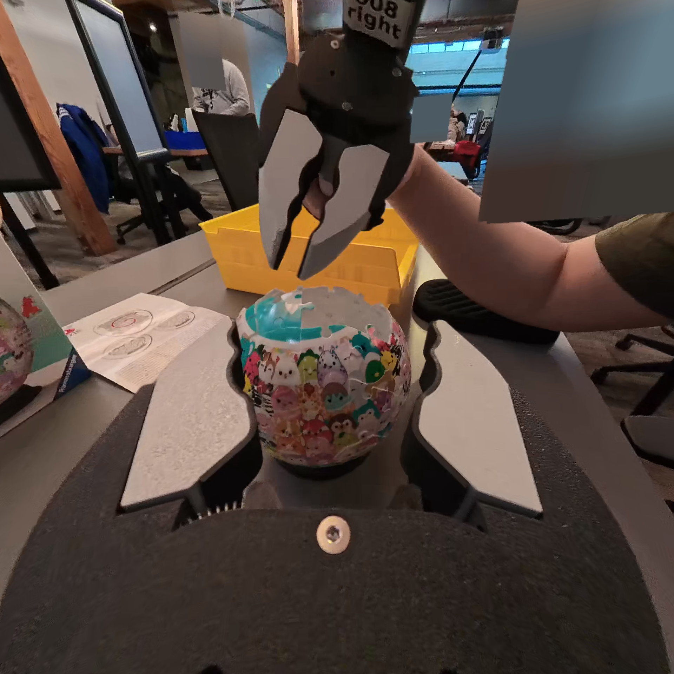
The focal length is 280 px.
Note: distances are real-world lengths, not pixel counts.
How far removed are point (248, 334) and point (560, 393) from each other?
305mm

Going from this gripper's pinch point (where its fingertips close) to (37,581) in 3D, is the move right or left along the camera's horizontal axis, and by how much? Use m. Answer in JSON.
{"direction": "left", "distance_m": 0.048}

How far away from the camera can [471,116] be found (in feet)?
14.362

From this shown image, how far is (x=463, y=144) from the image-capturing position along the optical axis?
370.1 centimetres

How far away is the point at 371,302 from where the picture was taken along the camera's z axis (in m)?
0.379

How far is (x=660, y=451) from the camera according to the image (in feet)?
1.162

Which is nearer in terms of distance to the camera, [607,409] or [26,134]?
[607,409]

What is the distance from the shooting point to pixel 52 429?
0.790 feet

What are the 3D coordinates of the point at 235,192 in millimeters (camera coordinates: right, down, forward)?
(-437, -618, 1212)

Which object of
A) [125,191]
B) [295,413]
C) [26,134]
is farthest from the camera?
[125,191]

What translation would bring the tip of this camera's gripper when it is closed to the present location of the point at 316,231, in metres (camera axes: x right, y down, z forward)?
(-0.010, -0.050, 0.014)

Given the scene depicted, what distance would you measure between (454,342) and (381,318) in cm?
6.4

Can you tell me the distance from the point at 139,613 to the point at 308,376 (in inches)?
4.07

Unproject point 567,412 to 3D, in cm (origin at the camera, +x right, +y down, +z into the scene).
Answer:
(21.4, 7.0, 26.3)

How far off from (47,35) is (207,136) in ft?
15.185

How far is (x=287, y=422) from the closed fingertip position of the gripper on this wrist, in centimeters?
5.8

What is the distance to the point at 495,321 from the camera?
1.135 ft

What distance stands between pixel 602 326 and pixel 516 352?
0.080m

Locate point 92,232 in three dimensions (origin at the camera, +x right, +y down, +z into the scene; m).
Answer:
(-2.081, -0.888, 2.403)

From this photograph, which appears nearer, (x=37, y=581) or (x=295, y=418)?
(x=37, y=581)

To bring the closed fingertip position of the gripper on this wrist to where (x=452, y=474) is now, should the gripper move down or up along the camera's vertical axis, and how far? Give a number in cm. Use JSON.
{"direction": "down", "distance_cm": 3.9}

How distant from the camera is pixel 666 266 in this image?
23.7 centimetres

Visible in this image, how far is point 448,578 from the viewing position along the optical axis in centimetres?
4.5

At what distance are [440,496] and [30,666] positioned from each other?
7.3cm

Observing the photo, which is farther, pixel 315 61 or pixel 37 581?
pixel 315 61

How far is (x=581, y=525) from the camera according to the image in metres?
0.055

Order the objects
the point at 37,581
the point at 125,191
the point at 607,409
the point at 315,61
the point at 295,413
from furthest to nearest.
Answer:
the point at 125,191
the point at 607,409
the point at 315,61
the point at 295,413
the point at 37,581
